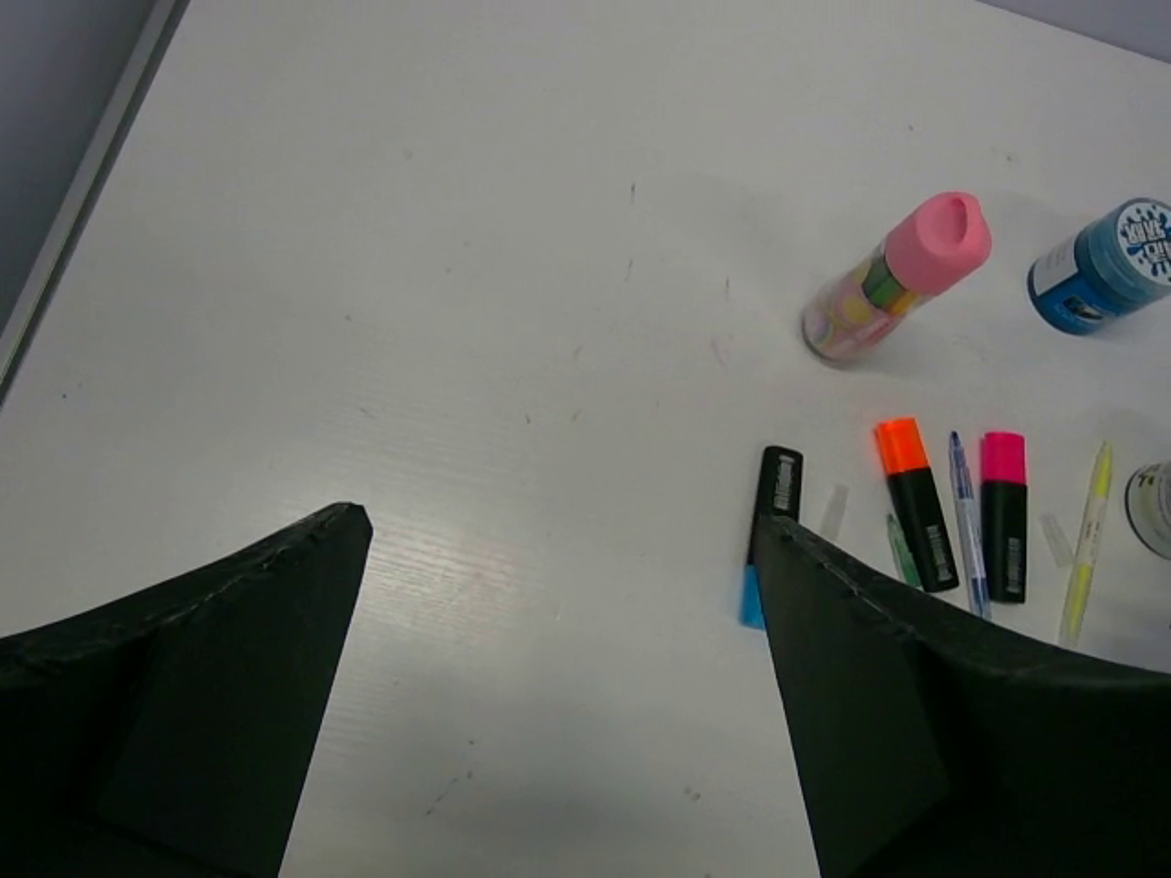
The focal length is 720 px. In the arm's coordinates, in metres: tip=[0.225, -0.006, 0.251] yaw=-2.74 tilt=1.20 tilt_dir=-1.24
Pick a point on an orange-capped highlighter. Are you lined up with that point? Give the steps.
Orange-capped highlighter: pixel (901, 443)
Where the gripper would land if lowered straight down: (486, 613)
Error right in the picture ≈ 0.241 m
Error up in the picture ≈ 0.105 m
Picture right, in the arm's axes = (cos(yaw), sin(yaw)) = (cos(-2.74), sin(-2.74)) = (-0.920, -0.391)
Picture up, in the arm's axes = (-sin(yaw), cos(yaw)) = (0.391, -0.920)
Move = error right * picture right + error up * picture up = 0.241 * (-0.920, -0.391) + 0.105 * (0.391, -0.920) = (-0.181, -0.191) m
New position = tip + move = (0.225, -0.006) + (-0.181, -0.191) = (0.044, -0.197) m
Distance to move = sqrt((-0.181)^2 + (-0.191)^2) = 0.263 m
Lined up (within 0.02 m)? 0.263 >= 0.02, so no
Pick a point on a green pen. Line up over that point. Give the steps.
Green pen: pixel (904, 562)
Where the gripper would land if lowered straight down: (486, 613)
Error right in the picture ≈ 0.243 m
Error up in the picture ≈ 0.035 m
Picture right, in the arm's axes = (cos(yaw), sin(yaw)) = (cos(-2.74), sin(-2.74)) = (-0.920, -0.391)
Picture up, in the arm's axes = (-sin(yaw), cos(yaw)) = (0.391, -0.920)
Move = error right * picture right + error up * picture up = 0.243 * (-0.920, -0.391) + 0.035 * (0.391, -0.920) = (-0.210, -0.127) m
New position = tip + move = (0.225, -0.006) + (-0.210, -0.127) = (0.015, -0.133) m
Distance to move = sqrt((-0.210)^2 + (-0.127)^2) = 0.245 m
Already lined up (within 0.02 m)? 0.245 >= 0.02, so no
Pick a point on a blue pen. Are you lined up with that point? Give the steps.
Blue pen: pixel (961, 480)
Where the gripper would land if lowered straight down: (486, 613)
Error right in the picture ≈ 0.288 m
Error up in the picture ≈ 0.087 m
Picture right, in the arm's axes = (cos(yaw), sin(yaw)) = (cos(-2.74), sin(-2.74)) = (-0.920, -0.391)
Picture up, in the arm's axes = (-sin(yaw), cos(yaw)) = (0.391, -0.920)
Move = error right * picture right + error up * picture up = 0.288 * (-0.920, -0.391) + 0.087 * (0.391, -0.920) = (-0.231, -0.193) m
New position = tip + move = (0.225, -0.006) + (-0.231, -0.193) = (-0.006, -0.199) m
Distance to move = sqrt((-0.231)^2 + (-0.193)^2) = 0.301 m
Lined up (within 0.02 m)? 0.301 >= 0.02, so no
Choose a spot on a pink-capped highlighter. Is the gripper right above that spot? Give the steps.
Pink-capped highlighter: pixel (1001, 449)
Where the gripper would land if lowered straight down: (486, 613)
Error right in the picture ≈ 0.311 m
Error up in the picture ≈ 0.106 m
Picture right, in the arm's axes = (cos(yaw), sin(yaw)) = (cos(-2.74), sin(-2.74)) = (-0.920, -0.391)
Picture up, in the arm's axes = (-sin(yaw), cos(yaw)) = (0.391, -0.920)
Move = error right * picture right + error up * picture up = 0.311 * (-0.920, -0.391) + 0.106 * (0.391, -0.920) = (-0.245, -0.219) m
New position = tip + move = (0.225, -0.006) + (-0.245, -0.219) = (-0.020, -0.225) m
Distance to move = sqrt((-0.245)^2 + (-0.219)^2) = 0.329 m
Lined up (within 0.02 m)? 0.329 >= 0.02, so no
